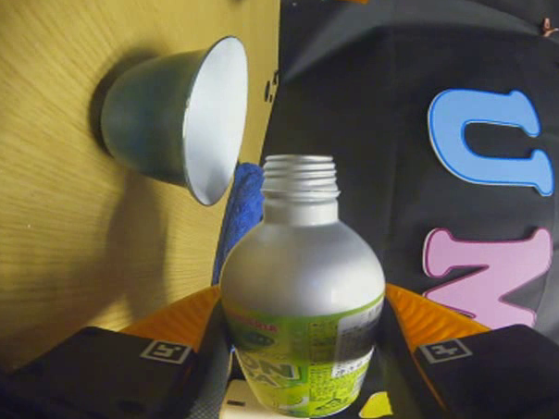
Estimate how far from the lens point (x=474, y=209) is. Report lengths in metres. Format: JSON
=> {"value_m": 0.484}
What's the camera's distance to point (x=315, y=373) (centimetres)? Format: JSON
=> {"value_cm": 11.0}
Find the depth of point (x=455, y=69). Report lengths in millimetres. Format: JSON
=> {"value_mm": 477}
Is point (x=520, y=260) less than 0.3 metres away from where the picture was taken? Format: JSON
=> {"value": false}
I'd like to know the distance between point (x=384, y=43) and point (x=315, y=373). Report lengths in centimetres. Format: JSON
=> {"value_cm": 64.4}
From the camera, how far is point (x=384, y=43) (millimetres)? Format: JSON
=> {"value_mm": 494}
